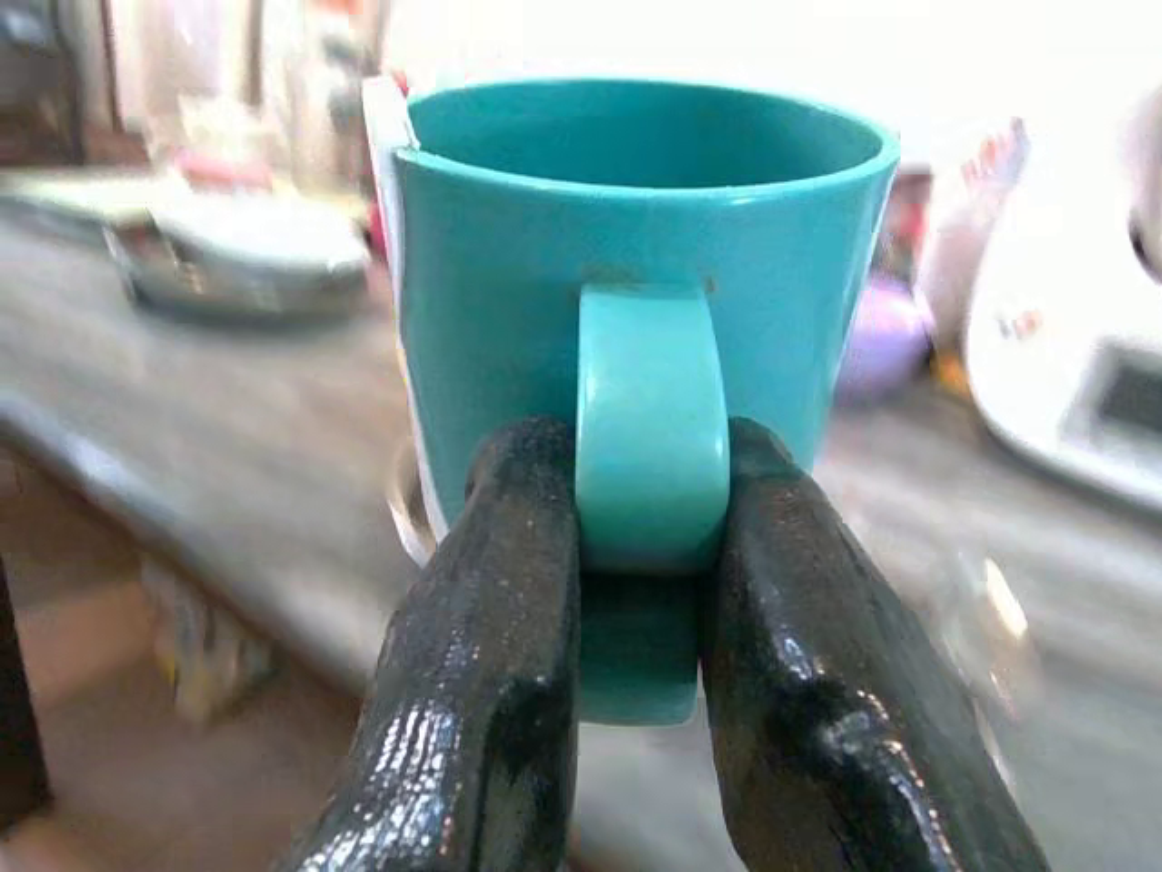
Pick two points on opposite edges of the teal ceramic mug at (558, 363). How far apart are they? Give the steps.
True span ≈ 7.2 cm
Edge pixels: (400, 319), (819, 436)
Apparent span = √((819 − 400)² + (436 − 319)²) = 435 px
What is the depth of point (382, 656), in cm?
6.1
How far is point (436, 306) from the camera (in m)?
0.102
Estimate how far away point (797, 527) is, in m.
0.068
